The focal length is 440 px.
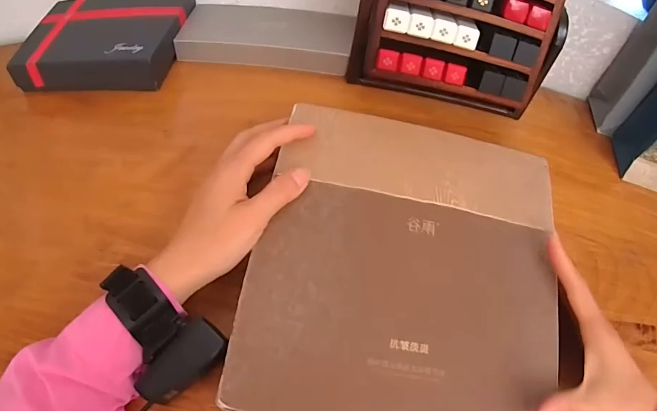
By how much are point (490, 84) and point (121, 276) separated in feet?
1.14

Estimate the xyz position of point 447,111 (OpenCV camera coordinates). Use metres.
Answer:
(0.125, -0.103, 0.455)

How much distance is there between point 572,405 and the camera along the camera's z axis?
0.24 m

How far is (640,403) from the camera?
0.790 feet

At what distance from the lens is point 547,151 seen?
0.43 meters

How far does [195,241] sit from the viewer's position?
0.29 meters

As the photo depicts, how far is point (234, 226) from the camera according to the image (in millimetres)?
295

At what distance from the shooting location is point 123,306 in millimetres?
254

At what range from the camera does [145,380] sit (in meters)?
0.26

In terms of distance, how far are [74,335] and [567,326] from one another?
346 millimetres

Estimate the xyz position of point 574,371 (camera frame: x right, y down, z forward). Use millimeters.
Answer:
(179, 114, 267)

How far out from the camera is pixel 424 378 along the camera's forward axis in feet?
0.86

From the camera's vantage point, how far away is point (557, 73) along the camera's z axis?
0.47m

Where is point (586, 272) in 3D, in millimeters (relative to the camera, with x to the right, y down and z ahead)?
(245, 56, 365)
